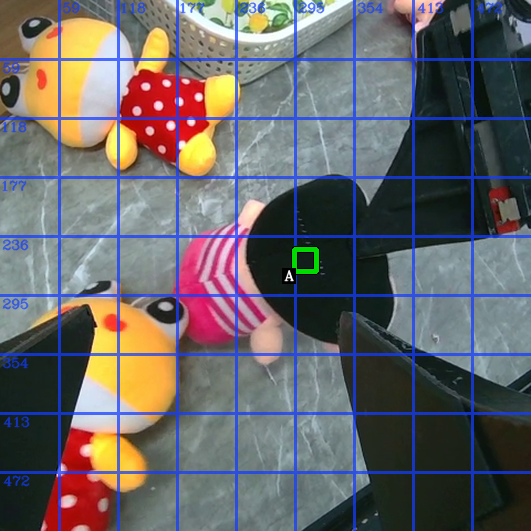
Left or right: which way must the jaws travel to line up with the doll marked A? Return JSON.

{"result": "right"}

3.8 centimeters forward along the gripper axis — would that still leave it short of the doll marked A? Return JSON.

{"result": true}

